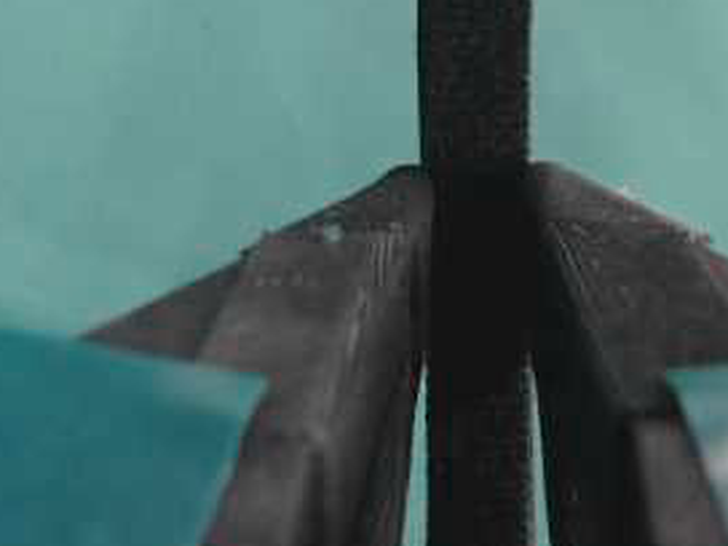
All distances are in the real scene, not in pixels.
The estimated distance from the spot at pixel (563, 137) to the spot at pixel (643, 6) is 9 centimeters.
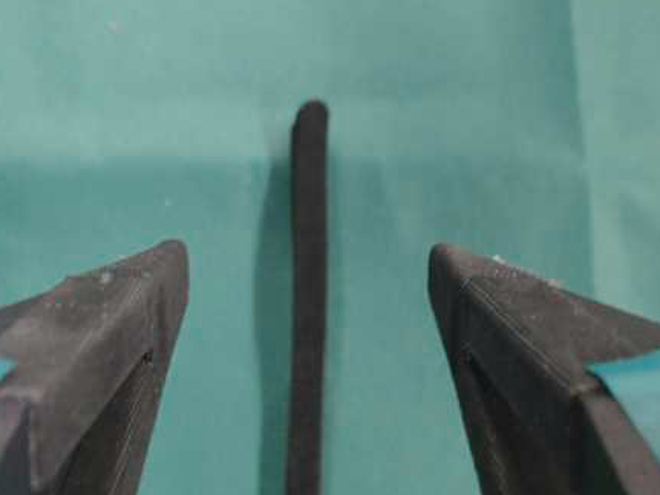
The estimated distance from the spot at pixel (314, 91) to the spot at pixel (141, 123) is 6 centimeters.
